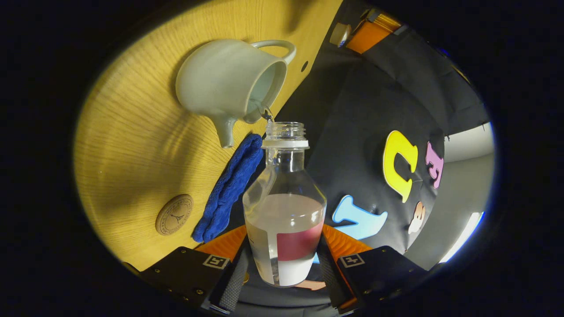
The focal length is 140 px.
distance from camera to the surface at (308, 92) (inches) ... 19.2
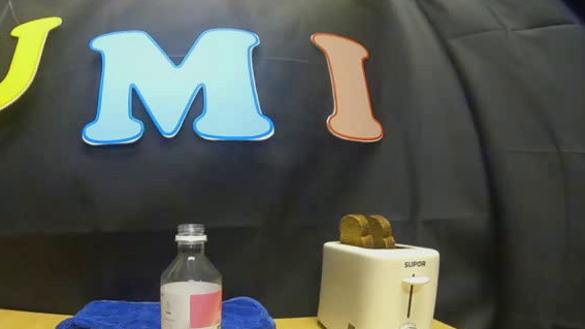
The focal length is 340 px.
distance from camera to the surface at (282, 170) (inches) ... 24.1
